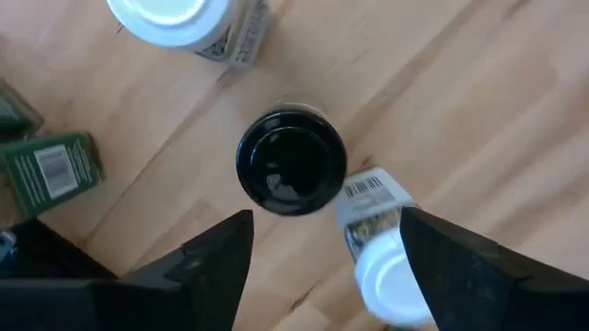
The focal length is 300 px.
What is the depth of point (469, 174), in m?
0.227
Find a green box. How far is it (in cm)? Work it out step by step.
Position in the image: (51, 170)
Edges: (38, 137), (64, 201)
Size in the image = √((64 - 38)² + (201 - 137)²) = 69 px
True size ≈ 4.3 cm
Distance from the camera = focal length · true size / size in the image = 300 · 4.3 / 69 = 18.7 cm
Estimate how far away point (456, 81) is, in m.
0.207
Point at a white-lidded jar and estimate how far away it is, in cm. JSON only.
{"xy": [391, 268], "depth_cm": 12.7}
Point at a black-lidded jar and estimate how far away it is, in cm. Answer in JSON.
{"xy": [292, 163], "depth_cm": 11.6}
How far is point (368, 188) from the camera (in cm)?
18.1
